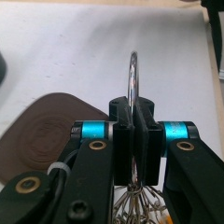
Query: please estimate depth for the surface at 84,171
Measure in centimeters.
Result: 6.1 centimeters
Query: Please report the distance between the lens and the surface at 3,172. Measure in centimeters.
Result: 17.5 centimeters
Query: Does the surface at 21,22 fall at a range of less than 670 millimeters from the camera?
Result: Yes
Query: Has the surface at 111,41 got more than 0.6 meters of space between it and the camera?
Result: No
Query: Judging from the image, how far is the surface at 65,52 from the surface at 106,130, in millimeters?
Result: 262 millimeters
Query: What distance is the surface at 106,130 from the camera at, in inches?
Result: 3.5 inches
